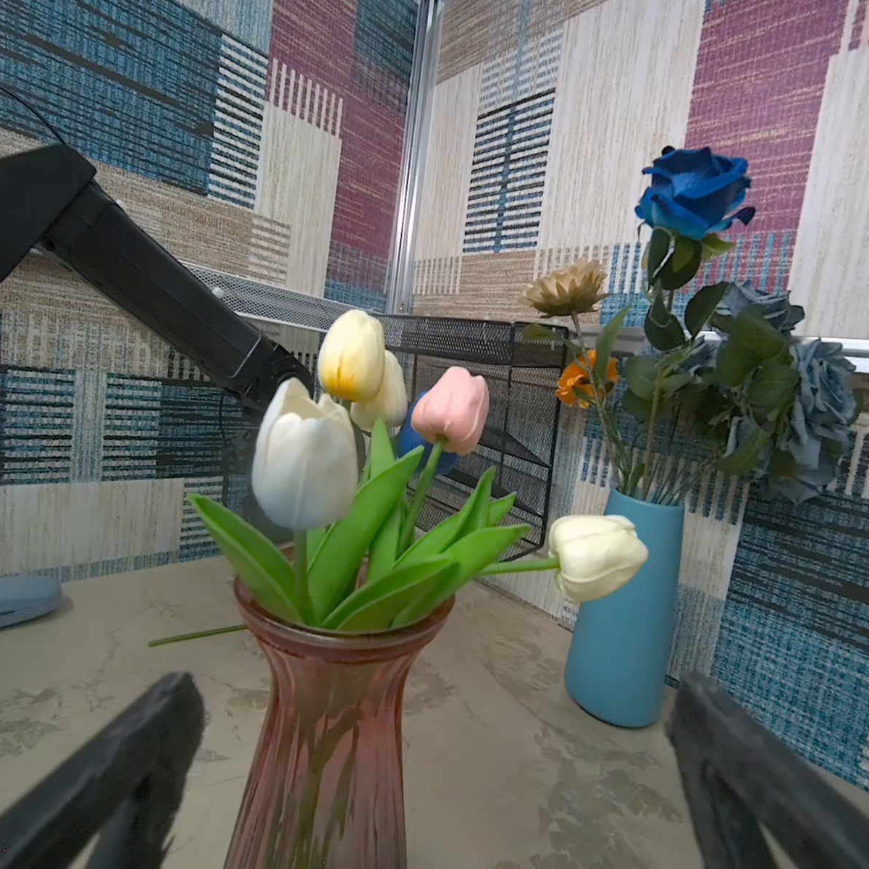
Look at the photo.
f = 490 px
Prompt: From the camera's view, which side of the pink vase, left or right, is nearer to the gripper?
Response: Right.

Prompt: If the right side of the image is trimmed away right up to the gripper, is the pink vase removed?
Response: No.

